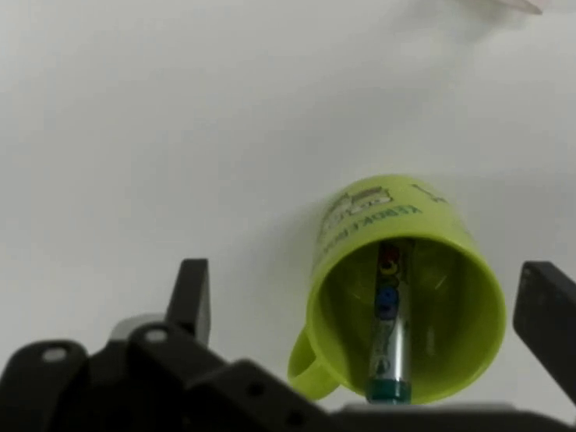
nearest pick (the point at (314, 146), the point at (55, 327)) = The point at (314, 146).
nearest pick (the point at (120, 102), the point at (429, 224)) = The point at (429, 224).
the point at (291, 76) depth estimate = 12.5 in.
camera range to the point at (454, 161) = 12.9 in.
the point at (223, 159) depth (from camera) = 13.3 in.
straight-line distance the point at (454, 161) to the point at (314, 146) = 3.1 in.
